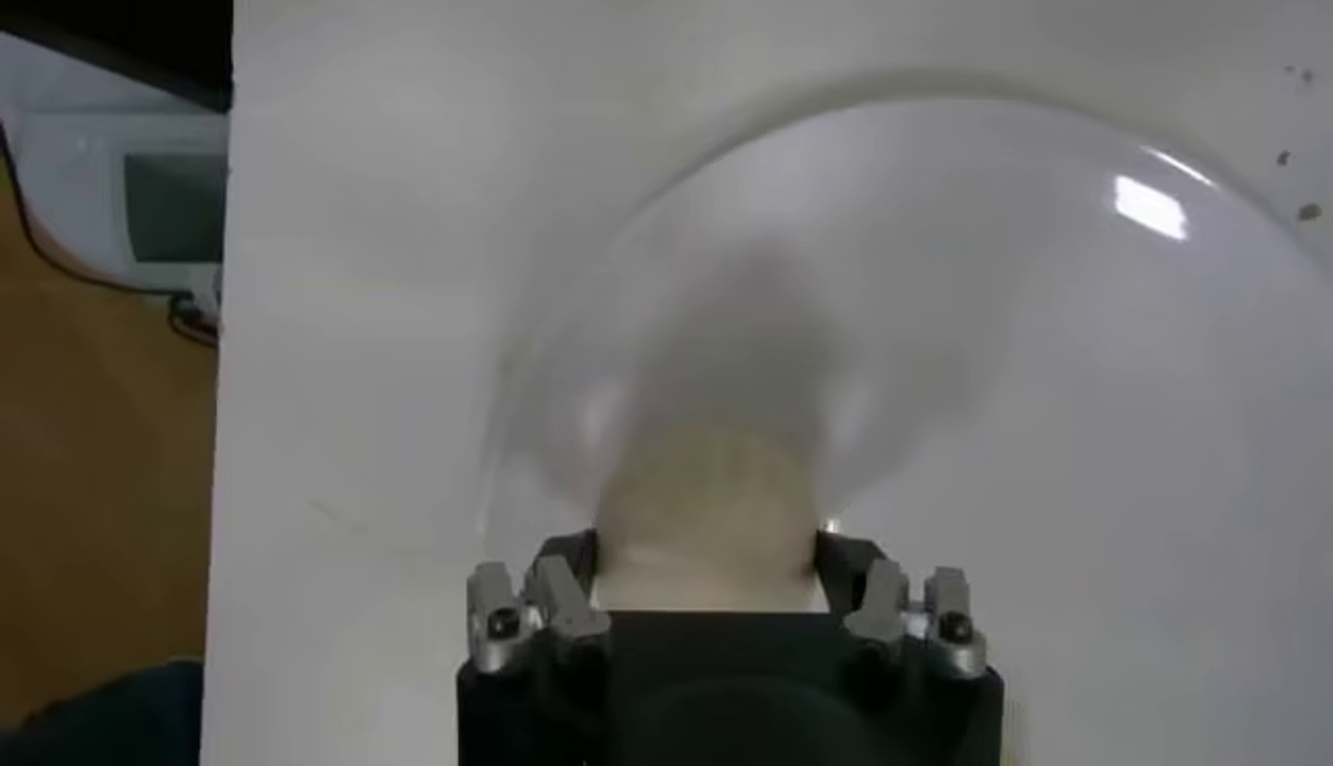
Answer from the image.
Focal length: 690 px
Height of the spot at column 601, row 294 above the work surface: 2.5 cm.
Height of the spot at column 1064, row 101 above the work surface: 0.0 cm.
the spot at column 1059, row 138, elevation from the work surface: 2.7 cm.
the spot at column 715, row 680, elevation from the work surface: 14.3 cm.
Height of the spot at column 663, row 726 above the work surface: 15.6 cm.
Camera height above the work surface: 26.3 cm.
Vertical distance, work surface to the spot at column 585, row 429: 1.8 cm.
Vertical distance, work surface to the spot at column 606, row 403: 1.8 cm.
